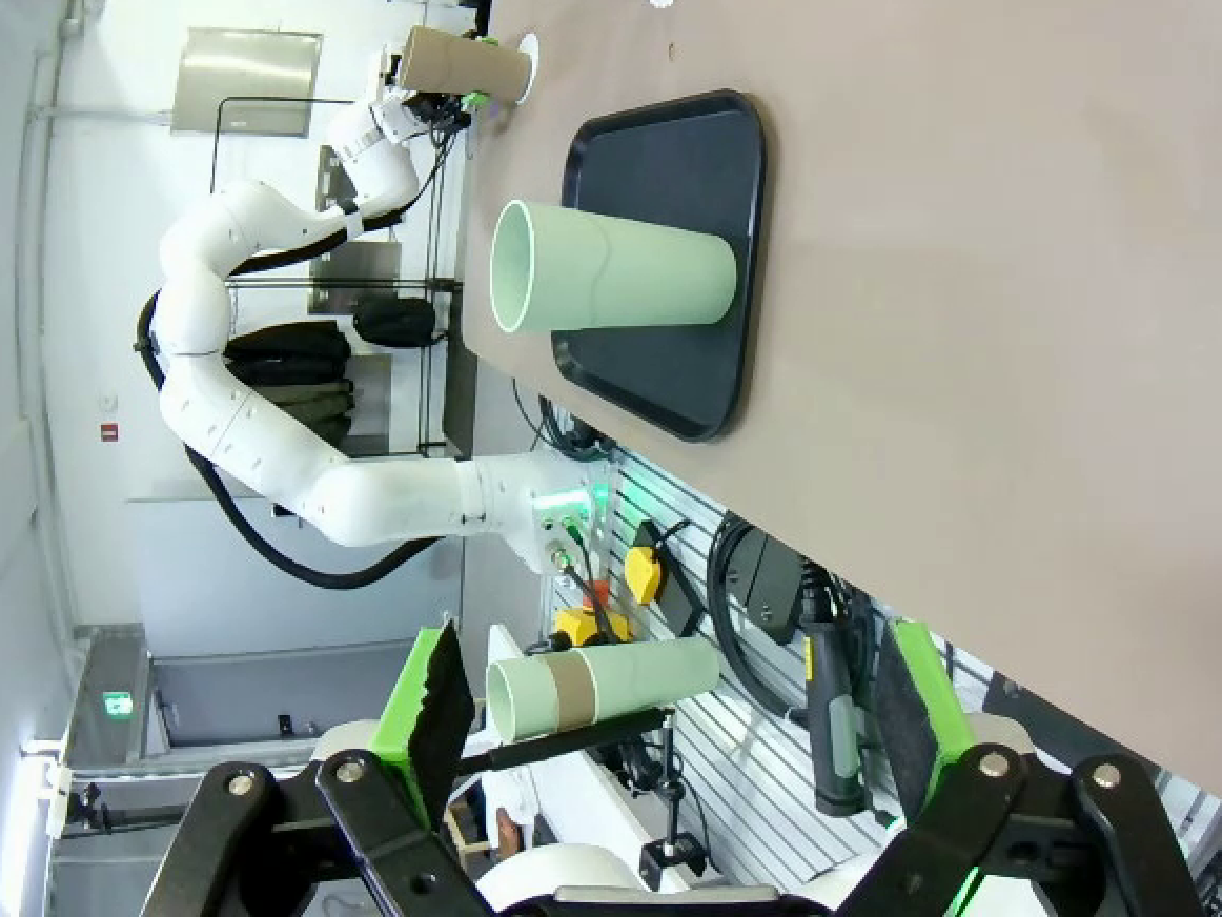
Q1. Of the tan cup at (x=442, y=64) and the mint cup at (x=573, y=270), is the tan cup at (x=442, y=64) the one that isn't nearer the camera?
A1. yes

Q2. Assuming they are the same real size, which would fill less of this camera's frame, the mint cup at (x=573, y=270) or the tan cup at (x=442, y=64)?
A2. the tan cup

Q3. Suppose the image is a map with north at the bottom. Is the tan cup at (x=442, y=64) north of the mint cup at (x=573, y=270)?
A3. no

